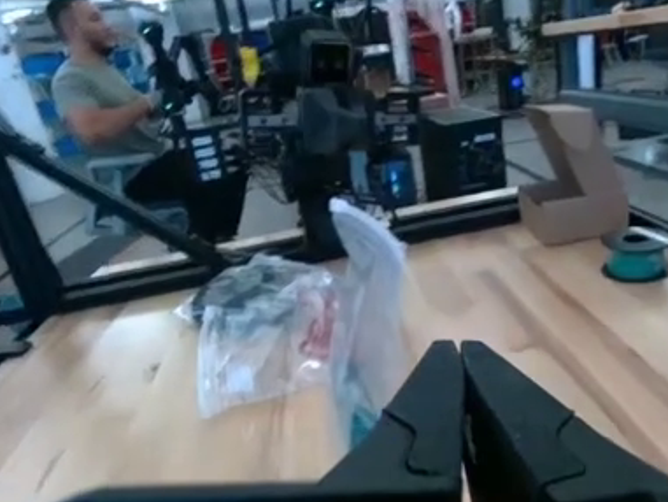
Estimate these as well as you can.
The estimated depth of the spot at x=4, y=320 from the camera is 76 centimeters.
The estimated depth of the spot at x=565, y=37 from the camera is 239 centimeters.
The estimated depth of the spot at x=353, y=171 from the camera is 73 centimeters.
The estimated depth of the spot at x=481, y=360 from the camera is 9 centimeters.
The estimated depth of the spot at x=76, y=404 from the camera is 52 centimeters.
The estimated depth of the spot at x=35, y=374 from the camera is 60 centimeters.
